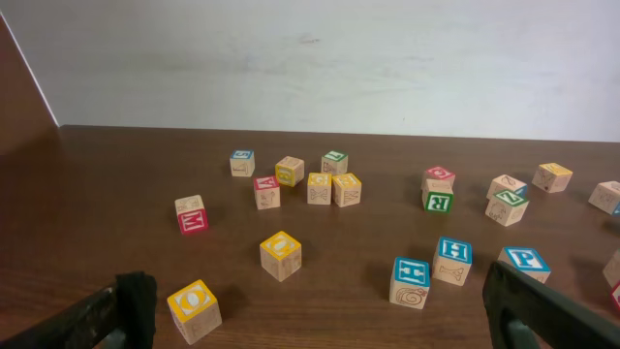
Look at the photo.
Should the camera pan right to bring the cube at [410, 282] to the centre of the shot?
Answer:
yes
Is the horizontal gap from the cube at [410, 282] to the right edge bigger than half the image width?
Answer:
no
